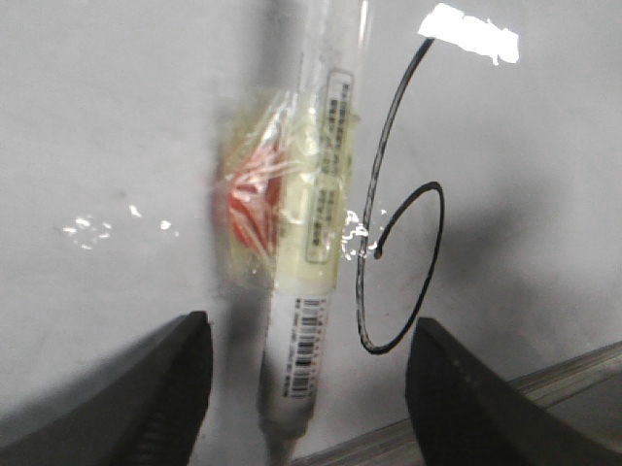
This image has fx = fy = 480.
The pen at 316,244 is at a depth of 11 centimetres.
